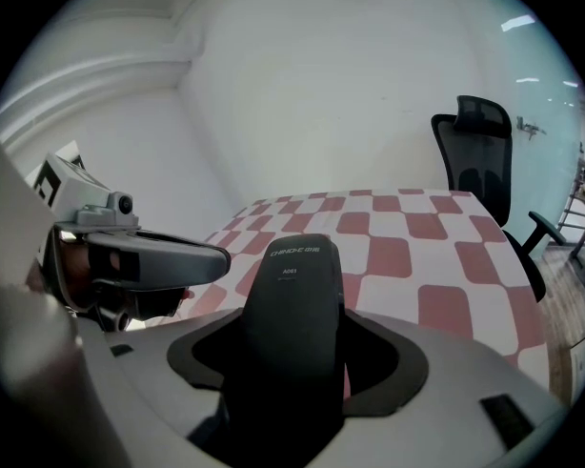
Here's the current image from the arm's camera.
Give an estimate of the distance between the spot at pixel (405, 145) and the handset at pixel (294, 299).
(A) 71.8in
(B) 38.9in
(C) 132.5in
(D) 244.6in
(B) 38.9in
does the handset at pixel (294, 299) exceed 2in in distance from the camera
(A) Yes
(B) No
(A) Yes
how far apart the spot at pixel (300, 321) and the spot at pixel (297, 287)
0.9in.
